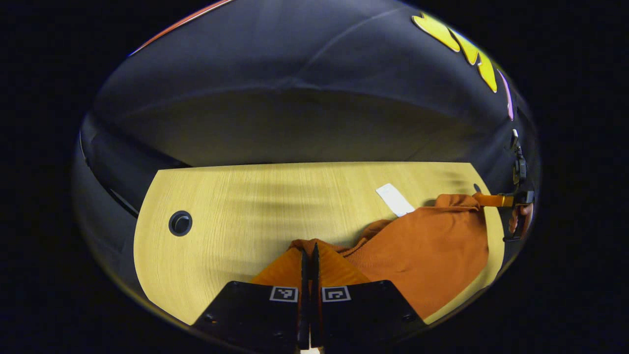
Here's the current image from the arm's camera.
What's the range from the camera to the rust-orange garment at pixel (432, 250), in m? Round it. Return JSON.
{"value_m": 0.20}

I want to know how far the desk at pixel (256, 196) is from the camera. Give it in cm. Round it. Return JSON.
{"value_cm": 29}

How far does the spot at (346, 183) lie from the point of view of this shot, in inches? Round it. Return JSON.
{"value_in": 13}

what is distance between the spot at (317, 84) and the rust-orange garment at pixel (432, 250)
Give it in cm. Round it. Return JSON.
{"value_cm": 34}

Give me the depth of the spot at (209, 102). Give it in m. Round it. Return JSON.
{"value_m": 0.13}

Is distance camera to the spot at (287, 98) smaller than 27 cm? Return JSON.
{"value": true}

